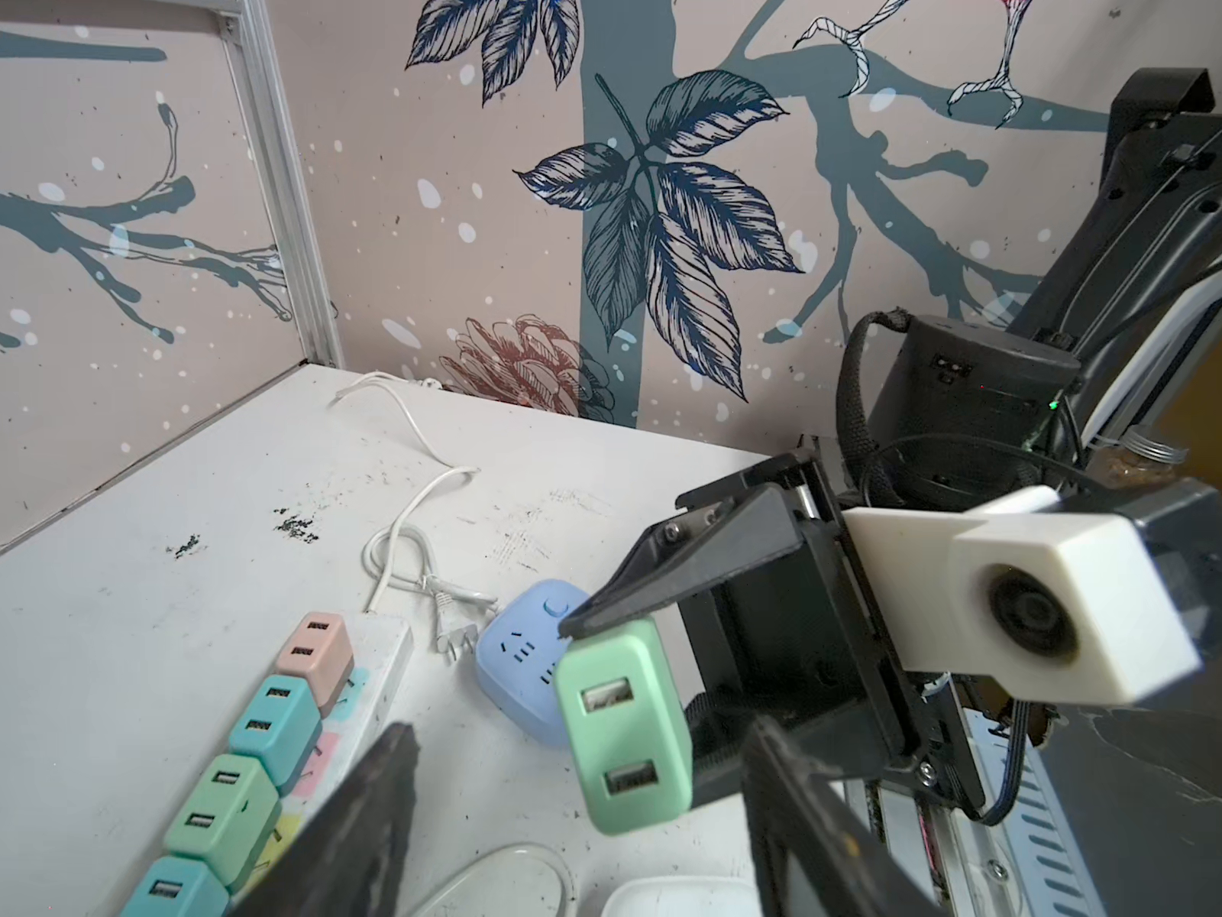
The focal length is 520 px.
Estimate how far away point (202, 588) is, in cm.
43.7
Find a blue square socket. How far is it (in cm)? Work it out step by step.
Position in the image: (522, 644)
Endpoints: (518, 724), (537, 583)
Size in the image = sqrt((537 - 518)^2 + (724 - 583)^2) = 142 px
True size: about 9.8 cm
Depth = focal length * true size / size in the image = 520 * 9.8 / 142 = 35.9 cm
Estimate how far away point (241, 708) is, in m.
0.357
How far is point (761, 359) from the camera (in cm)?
62.7
